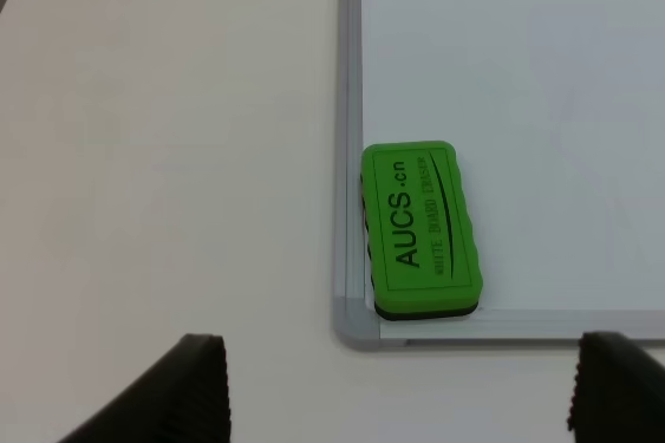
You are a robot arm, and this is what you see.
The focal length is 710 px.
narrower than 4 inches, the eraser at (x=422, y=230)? Yes
